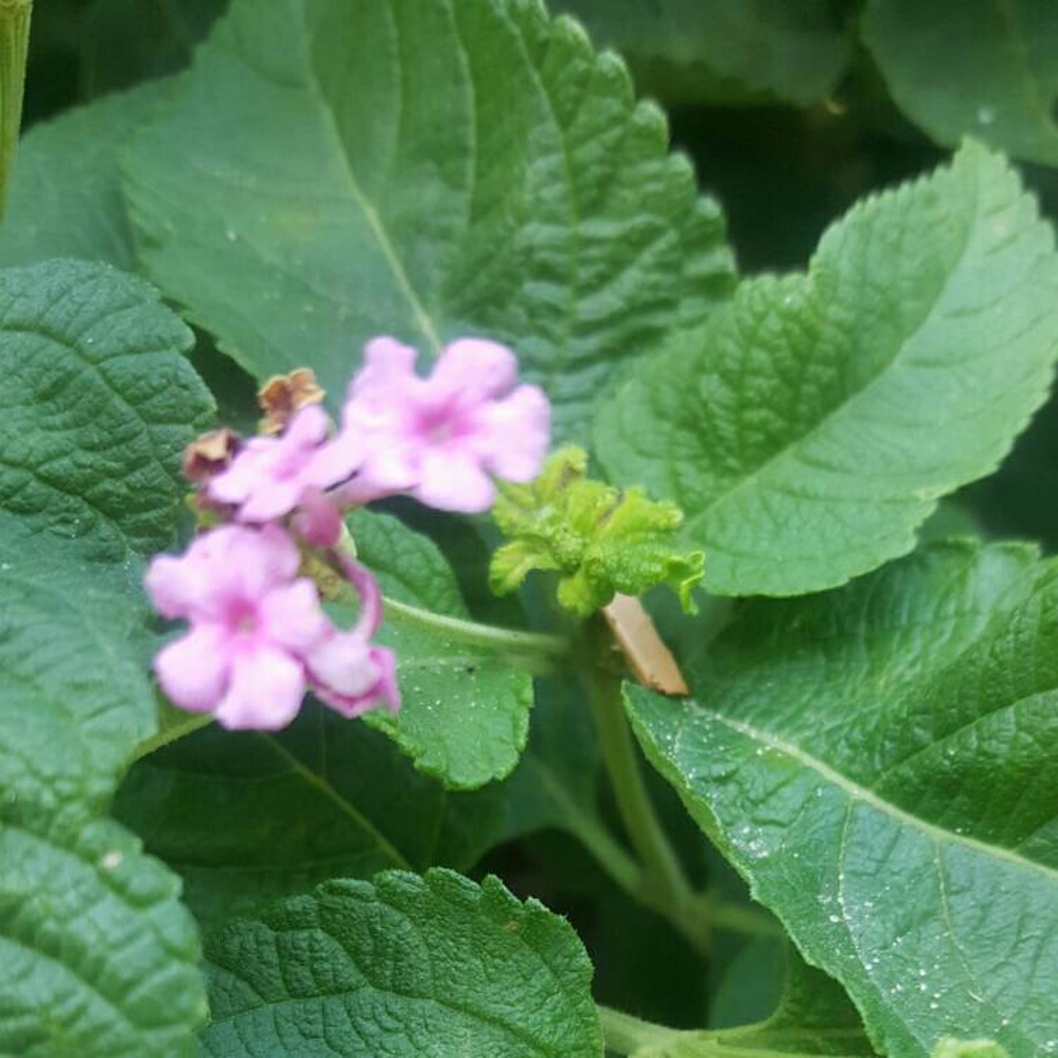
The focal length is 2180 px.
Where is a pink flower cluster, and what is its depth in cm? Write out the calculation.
Position in the image: (308, 504)
Endpoints: (175, 701), (500, 346)
Size in the image = √((500 − 175)² + (701 − 346)²) = 481 px
Physical size ≈ 3.0 cm
Depth = focal length × physical size / size in the image = 2180 × 3.0 / 481 = 13.6 cm
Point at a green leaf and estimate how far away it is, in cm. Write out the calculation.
Position in the image: (295, 811)
Endpoints: (114, 811), (504, 811)
Size in the image = 504 − 114 = 390 px
Physical size ≈ 3.3 cm
Depth = focal length × physical size / size in the image = 2180 × 3.3 / 390 = 18.4 cm
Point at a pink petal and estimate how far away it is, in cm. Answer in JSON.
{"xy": [517, 433], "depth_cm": 13.9}
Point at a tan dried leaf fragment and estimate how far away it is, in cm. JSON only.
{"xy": [643, 646], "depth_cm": 17.8}
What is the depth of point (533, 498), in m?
0.174
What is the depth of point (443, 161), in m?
0.196
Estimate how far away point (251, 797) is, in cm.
18.5
